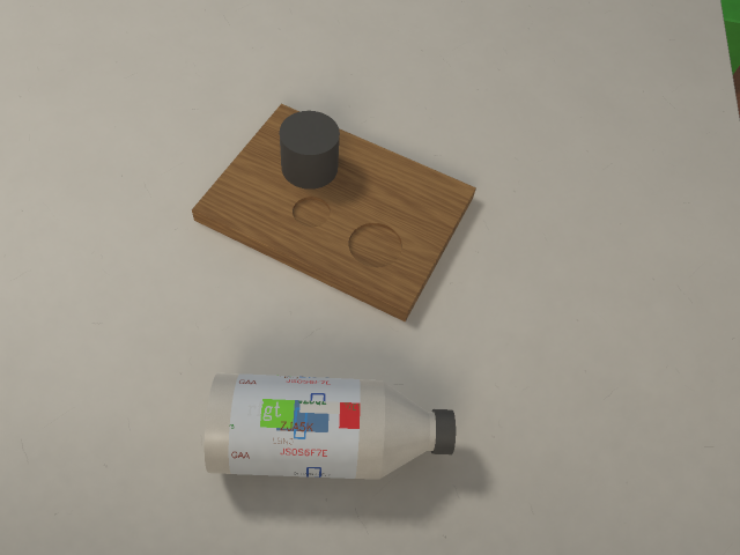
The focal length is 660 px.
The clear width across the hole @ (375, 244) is 45 mm.
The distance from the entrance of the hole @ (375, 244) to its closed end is 4 mm.
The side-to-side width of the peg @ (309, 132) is 50 mm.
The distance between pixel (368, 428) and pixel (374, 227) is 202 mm.
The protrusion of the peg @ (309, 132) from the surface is 44 mm.
